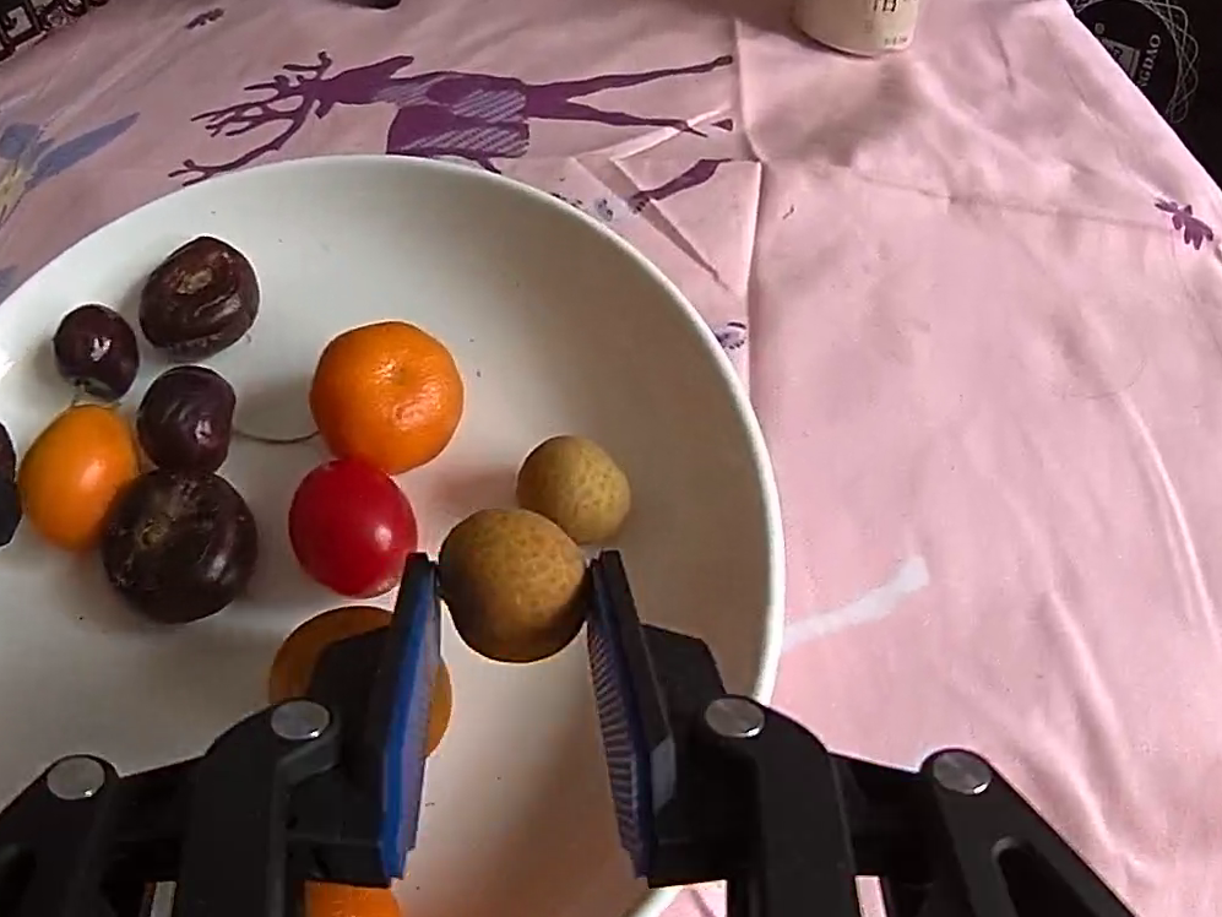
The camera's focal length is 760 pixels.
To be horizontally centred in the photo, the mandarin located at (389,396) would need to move right.
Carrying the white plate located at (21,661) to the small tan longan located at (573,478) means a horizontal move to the right in the frame.
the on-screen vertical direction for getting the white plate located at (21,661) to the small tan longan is up
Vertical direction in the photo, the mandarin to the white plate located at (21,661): down.
